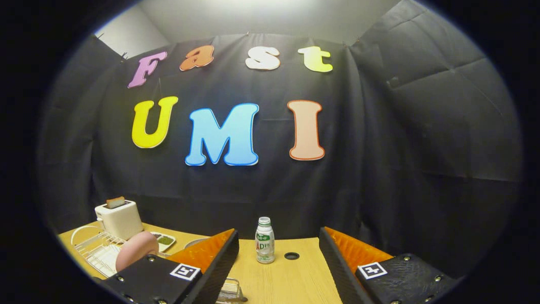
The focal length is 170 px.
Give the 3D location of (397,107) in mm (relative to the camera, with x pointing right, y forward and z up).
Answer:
(522, 522, 229)

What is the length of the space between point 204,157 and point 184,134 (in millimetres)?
166

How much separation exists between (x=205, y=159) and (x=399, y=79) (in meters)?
0.936

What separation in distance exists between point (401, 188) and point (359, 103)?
508mm

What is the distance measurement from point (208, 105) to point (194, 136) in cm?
17.8

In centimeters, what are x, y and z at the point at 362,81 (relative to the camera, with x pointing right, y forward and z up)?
(48.9, 73.3, 45.2)

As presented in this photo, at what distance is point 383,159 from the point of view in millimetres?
599

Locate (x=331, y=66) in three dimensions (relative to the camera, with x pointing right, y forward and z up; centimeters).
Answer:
(32.7, 76.7, 55.7)

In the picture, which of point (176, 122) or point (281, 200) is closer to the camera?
point (281, 200)

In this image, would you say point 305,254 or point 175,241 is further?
point 175,241

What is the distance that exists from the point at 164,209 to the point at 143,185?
0.607ft

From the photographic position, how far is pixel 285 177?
0.666 metres

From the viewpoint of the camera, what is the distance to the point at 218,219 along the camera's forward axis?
2.096 ft

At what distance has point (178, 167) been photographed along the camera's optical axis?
67.9 cm

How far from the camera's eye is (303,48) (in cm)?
78.3

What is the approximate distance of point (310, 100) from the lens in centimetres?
72.3

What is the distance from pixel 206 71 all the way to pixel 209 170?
596 millimetres

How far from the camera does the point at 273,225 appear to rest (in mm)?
634

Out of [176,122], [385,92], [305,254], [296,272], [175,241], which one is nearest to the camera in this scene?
[296,272]

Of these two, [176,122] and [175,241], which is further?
[176,122]

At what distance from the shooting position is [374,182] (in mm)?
630

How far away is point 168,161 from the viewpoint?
2.236 ft

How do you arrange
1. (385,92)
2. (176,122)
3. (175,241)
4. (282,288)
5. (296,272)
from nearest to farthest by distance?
(282,288), (296,272), (175,241), (385,92), (176,122)
